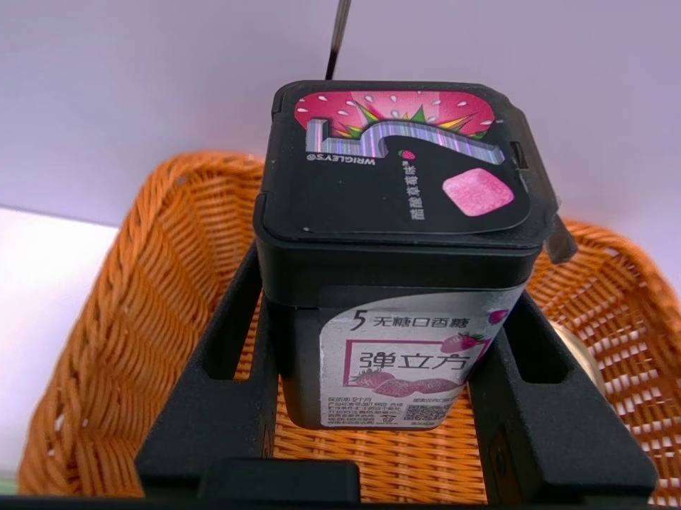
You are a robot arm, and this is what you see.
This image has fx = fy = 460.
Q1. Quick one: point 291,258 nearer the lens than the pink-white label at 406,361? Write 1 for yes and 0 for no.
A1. 1

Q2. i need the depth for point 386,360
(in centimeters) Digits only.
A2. 8.7

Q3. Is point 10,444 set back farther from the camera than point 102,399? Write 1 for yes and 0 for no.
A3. 1

